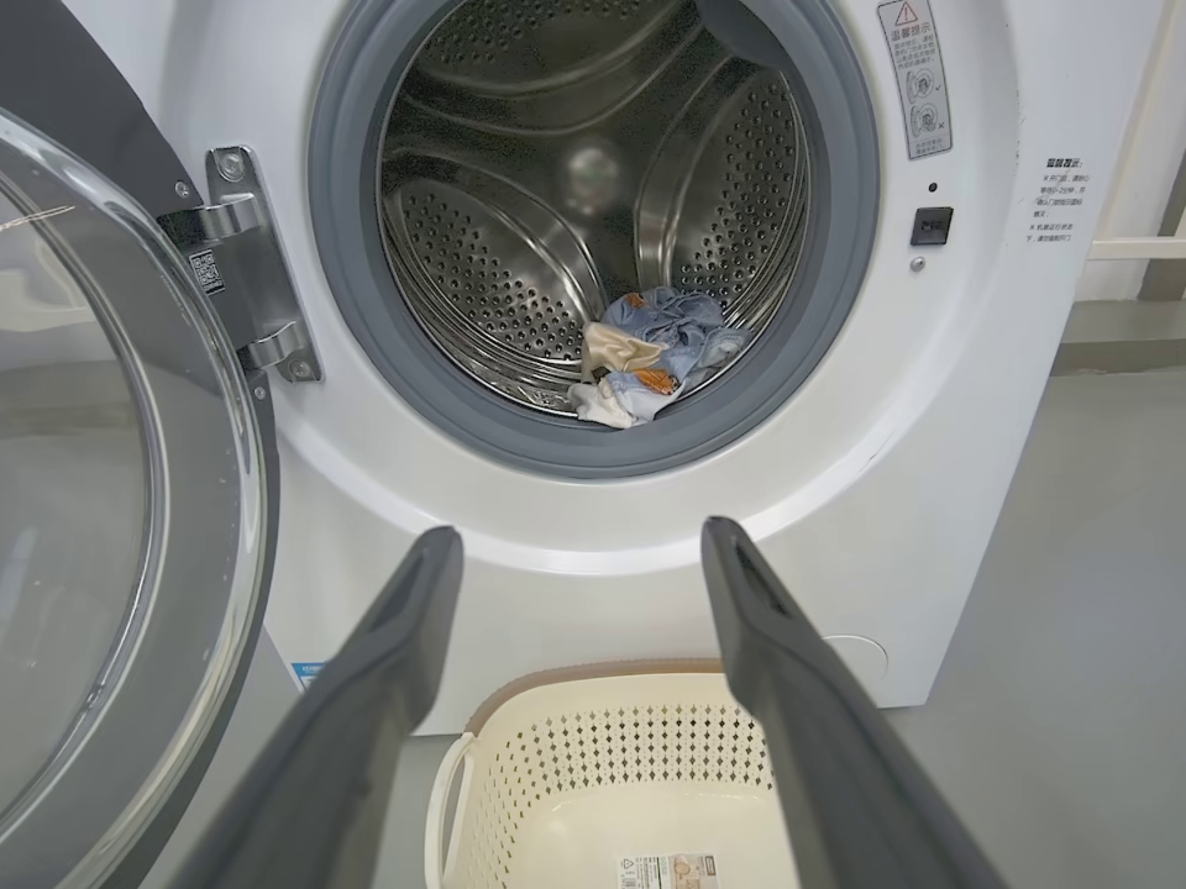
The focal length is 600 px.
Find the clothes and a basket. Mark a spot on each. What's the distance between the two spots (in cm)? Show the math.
Clothes: at (657, 352), depth ≈ 49.2 cm
Basket: at (612, 767), depth ≈ 52.7 cm
Gap in the image plane ≈ 36.3 cm
Depth gap = 52.7 - 49.2 = 3.5 cm
Total distance = √(gap in the image plane² + depth gap²) = √(36.3² + 3.5²) = 36.5 cm
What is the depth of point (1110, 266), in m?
1.239
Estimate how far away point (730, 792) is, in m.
0.522
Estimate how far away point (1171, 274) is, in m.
1.236
